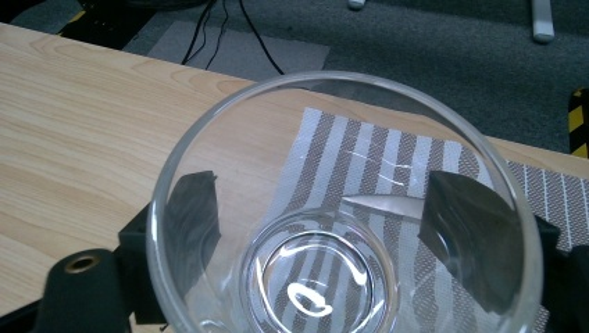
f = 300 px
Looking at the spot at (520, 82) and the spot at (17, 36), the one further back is the spot at (520, 82).
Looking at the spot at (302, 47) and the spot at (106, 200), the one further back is the spot at (302, 47).
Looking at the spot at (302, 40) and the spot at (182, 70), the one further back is the spot at (302, 40).
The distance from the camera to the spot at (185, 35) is 131.2 cm.
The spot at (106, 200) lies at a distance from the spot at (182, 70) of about 13.8 cm.
